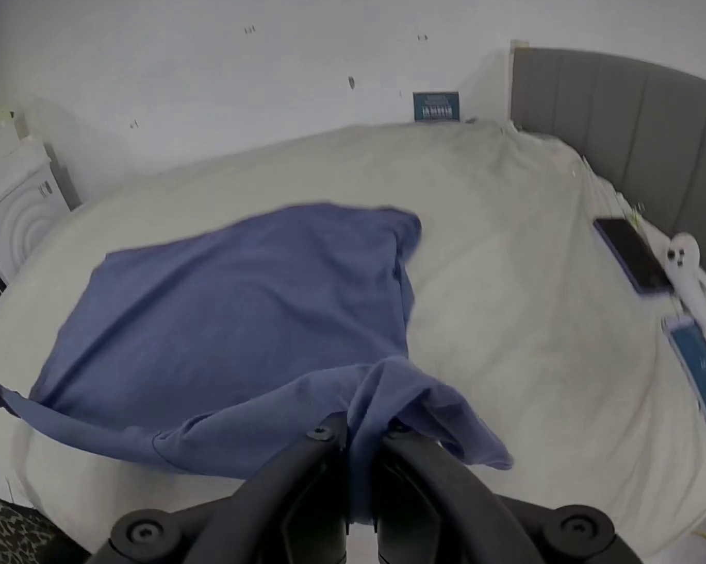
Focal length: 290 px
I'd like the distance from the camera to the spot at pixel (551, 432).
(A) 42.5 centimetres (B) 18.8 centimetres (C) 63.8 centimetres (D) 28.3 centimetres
(B)
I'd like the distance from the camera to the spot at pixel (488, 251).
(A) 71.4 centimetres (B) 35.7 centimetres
(B)
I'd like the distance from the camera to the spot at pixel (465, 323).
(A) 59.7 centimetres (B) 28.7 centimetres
(B)
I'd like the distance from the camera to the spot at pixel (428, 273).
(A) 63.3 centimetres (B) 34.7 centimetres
(B)
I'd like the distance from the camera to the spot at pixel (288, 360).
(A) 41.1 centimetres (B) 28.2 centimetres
(B)
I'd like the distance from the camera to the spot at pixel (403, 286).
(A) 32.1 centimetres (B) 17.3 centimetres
(A)
